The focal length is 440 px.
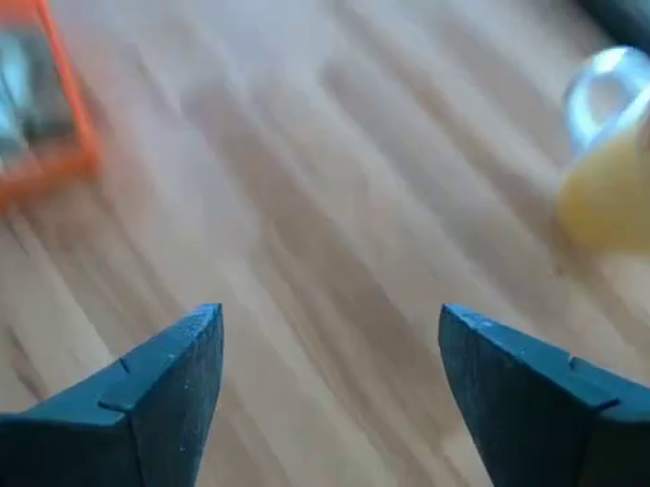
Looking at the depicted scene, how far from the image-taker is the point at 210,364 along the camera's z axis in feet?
0.30

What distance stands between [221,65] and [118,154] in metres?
0.09

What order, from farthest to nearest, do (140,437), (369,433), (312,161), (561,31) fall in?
(561,31) > (312,161) > (369,433) > (140,437)

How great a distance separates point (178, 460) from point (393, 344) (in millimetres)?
217

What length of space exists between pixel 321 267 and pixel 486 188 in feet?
0.40

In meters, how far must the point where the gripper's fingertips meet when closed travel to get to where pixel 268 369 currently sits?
0.17

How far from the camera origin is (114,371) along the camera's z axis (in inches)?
2.70

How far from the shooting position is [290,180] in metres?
0.29

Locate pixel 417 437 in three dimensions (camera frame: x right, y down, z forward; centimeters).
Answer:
(5.6, 11.8, 27.1)

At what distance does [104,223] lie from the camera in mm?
277

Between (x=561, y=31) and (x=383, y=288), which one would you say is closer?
(x=383, y=288)

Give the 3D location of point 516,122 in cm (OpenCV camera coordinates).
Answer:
(13.1, -8.3, 31.2)

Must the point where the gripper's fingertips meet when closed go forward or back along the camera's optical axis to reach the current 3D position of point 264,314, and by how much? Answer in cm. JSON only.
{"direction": "forward", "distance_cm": 16.6}

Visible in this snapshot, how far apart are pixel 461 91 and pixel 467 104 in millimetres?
11

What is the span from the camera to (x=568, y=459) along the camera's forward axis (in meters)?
0.07

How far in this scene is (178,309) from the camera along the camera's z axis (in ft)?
0.89

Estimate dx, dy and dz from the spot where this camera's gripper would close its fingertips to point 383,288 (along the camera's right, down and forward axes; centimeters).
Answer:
(3.4, 1.0, 17.5)

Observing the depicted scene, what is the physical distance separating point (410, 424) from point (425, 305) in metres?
0.07

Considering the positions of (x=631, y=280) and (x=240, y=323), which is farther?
(x=631, y=280)

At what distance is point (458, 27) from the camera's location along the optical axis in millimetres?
322

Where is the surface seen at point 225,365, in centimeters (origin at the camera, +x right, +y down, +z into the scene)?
(-6.2, 7.6, 26.8)

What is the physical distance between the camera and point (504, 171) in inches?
12.00

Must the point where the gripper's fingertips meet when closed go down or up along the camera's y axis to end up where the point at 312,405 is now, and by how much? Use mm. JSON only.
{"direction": "down", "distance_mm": 80}

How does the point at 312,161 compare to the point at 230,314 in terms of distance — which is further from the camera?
the point at 312,161

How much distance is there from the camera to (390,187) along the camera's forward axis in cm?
29.7

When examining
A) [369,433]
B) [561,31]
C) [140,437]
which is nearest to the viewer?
[140,437]

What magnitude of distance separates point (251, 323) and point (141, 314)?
69 mm
